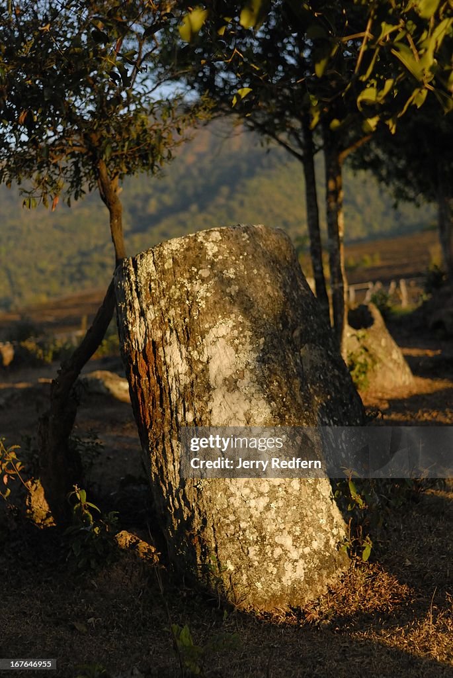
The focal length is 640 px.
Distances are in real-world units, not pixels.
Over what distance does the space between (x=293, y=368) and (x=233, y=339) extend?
0.61m

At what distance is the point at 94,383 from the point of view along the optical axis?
13453mm

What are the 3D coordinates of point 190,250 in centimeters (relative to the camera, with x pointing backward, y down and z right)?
(-531, -73, -30)

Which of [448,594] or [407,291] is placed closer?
[448,594]

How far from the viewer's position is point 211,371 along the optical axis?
5.10 meters

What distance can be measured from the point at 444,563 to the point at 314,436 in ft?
4.76

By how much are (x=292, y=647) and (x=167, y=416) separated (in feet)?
6.22

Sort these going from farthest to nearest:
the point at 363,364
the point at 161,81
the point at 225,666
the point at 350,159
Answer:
1. the point at 350,159
2. the point at 363,364
3. the point at 161,81
4. the point at 225,666

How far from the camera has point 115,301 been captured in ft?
19.0

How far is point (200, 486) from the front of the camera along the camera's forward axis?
4934 mm

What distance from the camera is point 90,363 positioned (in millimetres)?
19047

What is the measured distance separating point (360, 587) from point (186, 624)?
1.45m

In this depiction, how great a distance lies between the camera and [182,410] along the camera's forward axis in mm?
5062

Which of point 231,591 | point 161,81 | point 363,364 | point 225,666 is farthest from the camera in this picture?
point 363,364

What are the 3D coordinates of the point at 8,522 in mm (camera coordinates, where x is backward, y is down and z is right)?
(-6129, 1758, -2091)

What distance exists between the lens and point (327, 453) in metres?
5.37

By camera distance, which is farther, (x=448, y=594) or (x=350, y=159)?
(x=350, y=159)

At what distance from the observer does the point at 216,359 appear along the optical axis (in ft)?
16.8

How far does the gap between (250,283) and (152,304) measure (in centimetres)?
84

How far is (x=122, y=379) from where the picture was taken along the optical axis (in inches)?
538

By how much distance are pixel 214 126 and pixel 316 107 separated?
10529 millimetres

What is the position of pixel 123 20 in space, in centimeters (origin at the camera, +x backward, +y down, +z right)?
(-596, -296, -96)
